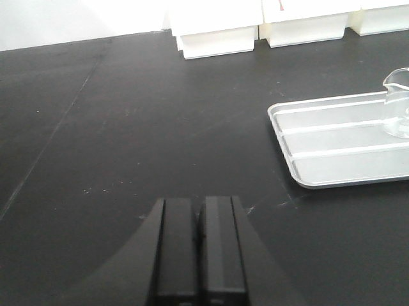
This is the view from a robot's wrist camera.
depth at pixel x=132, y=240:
9 cm.
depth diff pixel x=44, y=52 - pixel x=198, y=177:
42 cm.
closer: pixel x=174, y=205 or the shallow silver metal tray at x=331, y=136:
Pixel x=174, y=205.
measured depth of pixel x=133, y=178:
34 cm.
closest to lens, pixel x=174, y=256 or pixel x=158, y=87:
Pixel x=174, y=256.
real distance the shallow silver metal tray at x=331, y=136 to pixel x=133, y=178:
22 cm.
